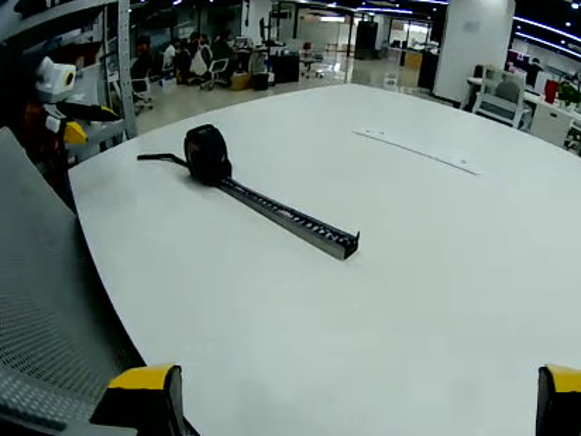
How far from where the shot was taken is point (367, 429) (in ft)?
0.566

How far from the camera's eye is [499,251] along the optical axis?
322mm

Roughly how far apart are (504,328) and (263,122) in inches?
27.41

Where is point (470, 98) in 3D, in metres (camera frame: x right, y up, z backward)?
(2.066, 1.485, -2.898)

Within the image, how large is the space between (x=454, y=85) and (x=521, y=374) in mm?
5725

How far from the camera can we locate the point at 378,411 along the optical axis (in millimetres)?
184

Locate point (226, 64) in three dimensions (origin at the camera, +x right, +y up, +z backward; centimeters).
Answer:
(-125.2, 271.3, -478.4)

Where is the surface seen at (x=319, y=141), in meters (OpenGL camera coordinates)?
(0.058, 0.163, -0.625)

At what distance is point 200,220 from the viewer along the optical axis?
1.299ft

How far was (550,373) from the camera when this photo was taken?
67mm

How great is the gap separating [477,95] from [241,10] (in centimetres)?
560.7

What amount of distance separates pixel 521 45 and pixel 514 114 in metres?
4.329

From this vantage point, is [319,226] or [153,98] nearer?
[319,226]

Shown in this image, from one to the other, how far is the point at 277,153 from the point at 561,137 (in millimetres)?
3205

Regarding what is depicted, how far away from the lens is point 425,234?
1.172ft

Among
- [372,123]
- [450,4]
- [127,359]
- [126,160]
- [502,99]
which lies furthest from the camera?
[450,4]

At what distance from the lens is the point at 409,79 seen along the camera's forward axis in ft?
16.979

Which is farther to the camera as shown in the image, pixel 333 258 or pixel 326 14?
pixel 326 14

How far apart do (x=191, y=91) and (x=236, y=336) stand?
5.707 metres

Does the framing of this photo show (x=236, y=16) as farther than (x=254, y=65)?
Yes

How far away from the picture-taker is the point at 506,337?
218 millimetres

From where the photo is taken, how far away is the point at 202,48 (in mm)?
4825

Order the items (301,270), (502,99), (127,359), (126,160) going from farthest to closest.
(502,99) → (126,160) → (301,270) → (127,359)
